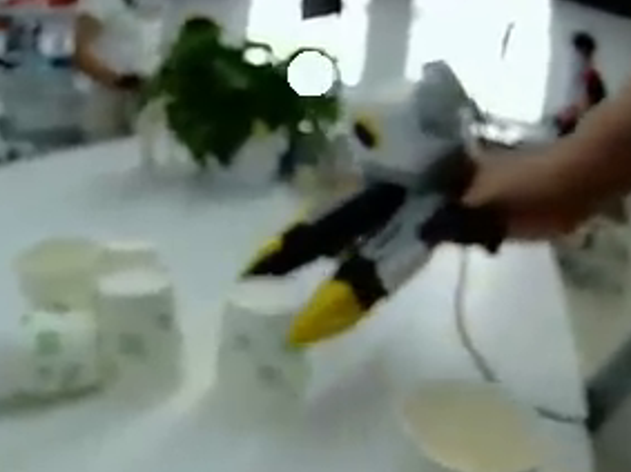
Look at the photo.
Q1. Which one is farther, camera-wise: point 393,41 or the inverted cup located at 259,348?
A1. Point 393,41 sits farther back.

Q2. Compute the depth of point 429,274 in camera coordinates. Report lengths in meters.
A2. 0.59 m, roughly.

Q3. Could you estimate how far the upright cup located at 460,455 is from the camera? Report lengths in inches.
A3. About 7 in from the camera.

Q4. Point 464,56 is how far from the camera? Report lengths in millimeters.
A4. Estimated at 4768 mm.

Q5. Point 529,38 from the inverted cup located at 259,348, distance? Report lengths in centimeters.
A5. About 527 cm apart.

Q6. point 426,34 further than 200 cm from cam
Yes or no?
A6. yes

